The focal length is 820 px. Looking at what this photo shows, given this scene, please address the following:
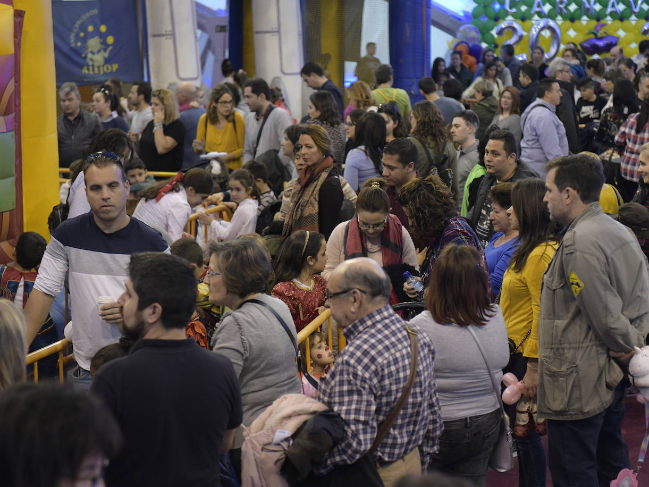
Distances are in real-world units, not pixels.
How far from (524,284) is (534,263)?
0.42 feet

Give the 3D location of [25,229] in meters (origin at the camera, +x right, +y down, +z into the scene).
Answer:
(-2.42, -0.11, 6.63)

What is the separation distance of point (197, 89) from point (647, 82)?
5.91 m

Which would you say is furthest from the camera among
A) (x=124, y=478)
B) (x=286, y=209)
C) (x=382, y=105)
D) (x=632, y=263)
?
(x=382, y=105)

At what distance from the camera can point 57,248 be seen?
3680 millimetres

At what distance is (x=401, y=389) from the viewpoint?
2.80 metres

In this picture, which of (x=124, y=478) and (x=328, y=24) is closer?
(x=124, y=478)

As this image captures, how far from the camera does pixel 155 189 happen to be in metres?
6.33

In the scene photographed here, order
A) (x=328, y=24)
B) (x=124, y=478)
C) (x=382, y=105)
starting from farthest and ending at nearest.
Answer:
(x=328, y=24) > (x=382, y=105) > (x=124, y=478)

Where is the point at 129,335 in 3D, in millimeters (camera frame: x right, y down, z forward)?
(-620, 292, 2600)

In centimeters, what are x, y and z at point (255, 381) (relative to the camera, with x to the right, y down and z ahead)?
(-27, 54, 319)

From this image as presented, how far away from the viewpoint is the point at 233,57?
16647 mm

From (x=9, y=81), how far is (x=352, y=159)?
8.74 feet

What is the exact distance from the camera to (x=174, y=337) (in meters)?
2.49

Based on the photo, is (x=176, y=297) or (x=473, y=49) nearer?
(x=176, y=297)

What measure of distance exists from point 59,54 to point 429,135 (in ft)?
28.3

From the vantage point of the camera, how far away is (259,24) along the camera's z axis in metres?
14.9

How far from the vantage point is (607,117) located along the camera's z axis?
9.82 m

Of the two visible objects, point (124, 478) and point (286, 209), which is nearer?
point (124, 478)

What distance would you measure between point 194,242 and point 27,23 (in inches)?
113

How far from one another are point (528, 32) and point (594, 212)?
19.2 meters

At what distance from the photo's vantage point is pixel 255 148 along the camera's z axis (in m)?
8.38

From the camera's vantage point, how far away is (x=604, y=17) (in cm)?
2135
